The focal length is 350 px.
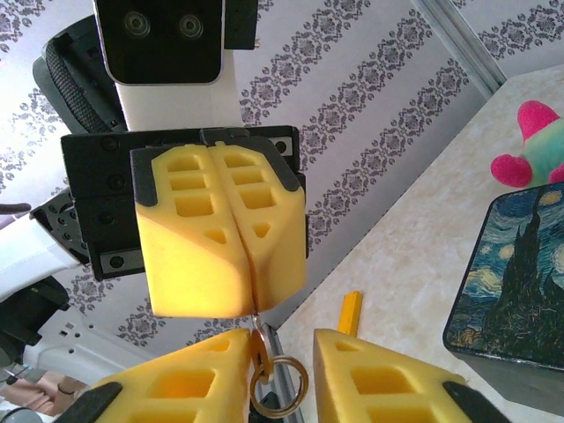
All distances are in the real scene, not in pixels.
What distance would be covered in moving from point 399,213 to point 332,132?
0.713 ft

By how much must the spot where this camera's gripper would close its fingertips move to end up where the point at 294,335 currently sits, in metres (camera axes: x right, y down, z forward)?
(0.023, 0.189, 0.553)

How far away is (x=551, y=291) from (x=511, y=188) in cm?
27.6

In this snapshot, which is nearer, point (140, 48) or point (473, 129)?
point (140, 48)

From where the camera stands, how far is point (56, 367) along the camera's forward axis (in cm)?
38.0

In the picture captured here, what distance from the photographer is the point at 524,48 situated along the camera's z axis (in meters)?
0.640

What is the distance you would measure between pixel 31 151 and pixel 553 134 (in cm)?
80.3

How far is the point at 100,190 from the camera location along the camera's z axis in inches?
5.39

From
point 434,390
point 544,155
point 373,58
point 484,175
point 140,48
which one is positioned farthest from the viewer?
point 373,58

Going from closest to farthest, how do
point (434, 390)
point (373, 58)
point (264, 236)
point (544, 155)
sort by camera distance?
point (434, 390) < point (264, 236) < point (544, 155) < point (373, 58)

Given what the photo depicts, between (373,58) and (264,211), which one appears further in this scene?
(373,58)

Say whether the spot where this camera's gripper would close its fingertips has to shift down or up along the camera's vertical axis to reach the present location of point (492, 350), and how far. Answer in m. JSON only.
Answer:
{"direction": "down", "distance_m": 0.064}

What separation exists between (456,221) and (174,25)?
1.652 feet

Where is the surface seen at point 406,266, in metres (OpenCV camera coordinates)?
(0.194, 0.080, 0.538)

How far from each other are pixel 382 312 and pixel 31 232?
43.8cm

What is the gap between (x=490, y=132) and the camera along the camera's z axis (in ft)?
2.016

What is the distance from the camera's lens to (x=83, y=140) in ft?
0.422

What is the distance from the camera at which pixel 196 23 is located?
129 mm

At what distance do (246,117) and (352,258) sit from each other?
0.351 metres

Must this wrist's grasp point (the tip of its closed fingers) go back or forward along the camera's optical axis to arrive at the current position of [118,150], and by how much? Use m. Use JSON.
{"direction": "forward", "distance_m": 0.042}

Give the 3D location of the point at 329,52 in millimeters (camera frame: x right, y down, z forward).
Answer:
(95, -328, 696)

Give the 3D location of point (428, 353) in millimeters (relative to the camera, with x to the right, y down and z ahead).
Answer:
(169, 160, 397)

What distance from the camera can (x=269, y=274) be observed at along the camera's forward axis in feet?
0.282

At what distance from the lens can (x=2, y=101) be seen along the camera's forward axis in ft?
1.981

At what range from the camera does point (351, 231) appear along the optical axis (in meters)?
0.773

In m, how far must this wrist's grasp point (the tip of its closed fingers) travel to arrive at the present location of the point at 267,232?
0.031
